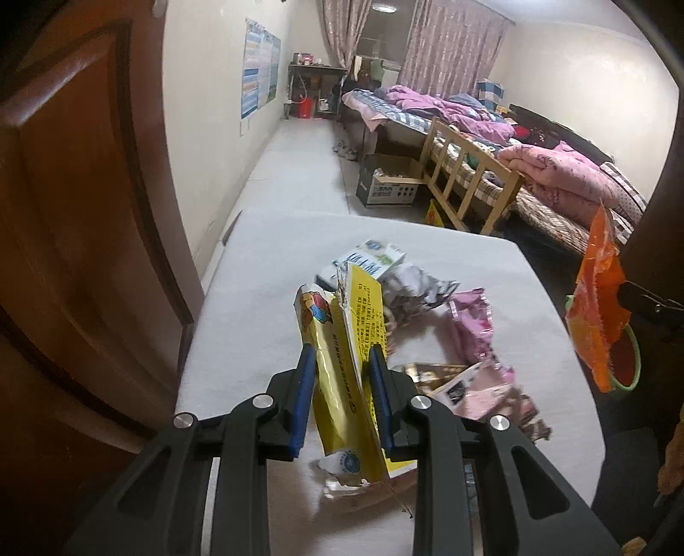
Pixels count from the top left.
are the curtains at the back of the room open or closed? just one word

open

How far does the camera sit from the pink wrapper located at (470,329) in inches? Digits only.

9.9

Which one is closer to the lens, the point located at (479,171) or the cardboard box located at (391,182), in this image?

point located at (479,171)

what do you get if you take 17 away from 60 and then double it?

you get 86

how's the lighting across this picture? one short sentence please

the middle of the room is fairly bright, but the left and right edges are quite dark.

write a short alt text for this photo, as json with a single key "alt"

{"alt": "a black gripper holding a yellow wrapper over a white table with crumpled packaging, with a bedroom in the background"}

